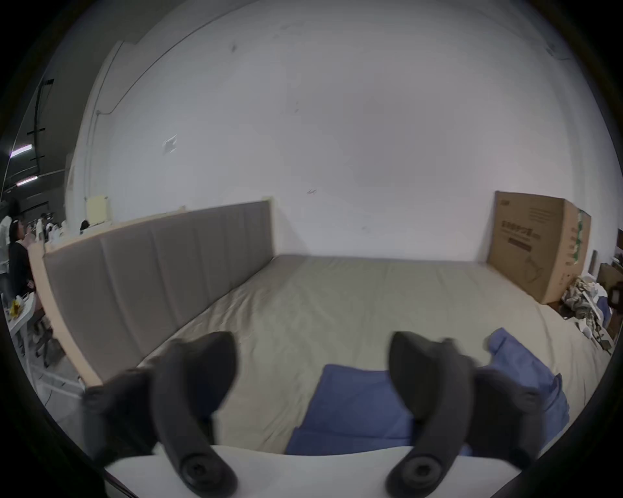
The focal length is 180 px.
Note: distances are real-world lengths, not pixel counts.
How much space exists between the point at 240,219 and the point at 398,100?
112.8 centimetres

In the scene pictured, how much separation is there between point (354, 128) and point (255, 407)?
1.26 m

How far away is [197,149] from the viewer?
47.02 inches

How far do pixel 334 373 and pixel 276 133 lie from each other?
1264 millimetres

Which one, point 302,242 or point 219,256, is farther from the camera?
point 302,242

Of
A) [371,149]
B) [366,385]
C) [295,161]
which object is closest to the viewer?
[366,385]

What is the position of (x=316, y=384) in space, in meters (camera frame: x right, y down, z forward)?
(0.009, 0.290, 0.325)

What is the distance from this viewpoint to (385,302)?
24.35 inches

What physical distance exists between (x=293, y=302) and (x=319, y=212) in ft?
2.11

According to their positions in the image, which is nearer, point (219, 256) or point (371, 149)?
point (219, 256)

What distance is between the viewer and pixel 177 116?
1.15 m

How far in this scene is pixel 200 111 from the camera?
108.7cm

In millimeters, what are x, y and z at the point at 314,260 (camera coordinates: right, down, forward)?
(18, 65, 1084)

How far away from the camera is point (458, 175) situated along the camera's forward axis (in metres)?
0.82

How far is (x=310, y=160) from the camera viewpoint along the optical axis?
103.7 cm

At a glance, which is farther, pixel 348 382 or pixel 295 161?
pixel 295 161

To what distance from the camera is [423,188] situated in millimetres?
916

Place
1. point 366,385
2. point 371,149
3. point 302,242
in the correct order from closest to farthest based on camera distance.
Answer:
point 366,385, point 371,149, point 302,242

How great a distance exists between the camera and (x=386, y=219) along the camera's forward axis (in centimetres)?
102.9

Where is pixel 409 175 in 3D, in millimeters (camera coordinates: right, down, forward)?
(565, -428, 917)

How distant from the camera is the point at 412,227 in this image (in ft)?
3.27

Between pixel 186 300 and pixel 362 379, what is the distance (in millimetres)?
570

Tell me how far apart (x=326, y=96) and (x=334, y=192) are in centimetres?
63.3
